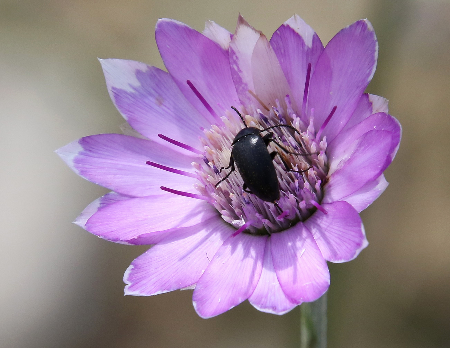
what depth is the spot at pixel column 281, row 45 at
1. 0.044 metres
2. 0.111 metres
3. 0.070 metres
3. 0.070 metres
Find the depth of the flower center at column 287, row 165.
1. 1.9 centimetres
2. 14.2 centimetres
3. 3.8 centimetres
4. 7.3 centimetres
4. 7.3 centimetres
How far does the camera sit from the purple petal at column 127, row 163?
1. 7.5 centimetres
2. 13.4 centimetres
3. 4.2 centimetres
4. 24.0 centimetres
1. 7.5 centimetres
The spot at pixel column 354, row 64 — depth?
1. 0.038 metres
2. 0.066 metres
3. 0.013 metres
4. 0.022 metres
2. 0.066 metres
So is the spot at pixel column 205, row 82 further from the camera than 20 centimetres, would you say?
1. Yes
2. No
2. No
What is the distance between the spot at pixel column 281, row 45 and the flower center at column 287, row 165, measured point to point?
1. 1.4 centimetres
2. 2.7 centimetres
1. 1.4 centimetres
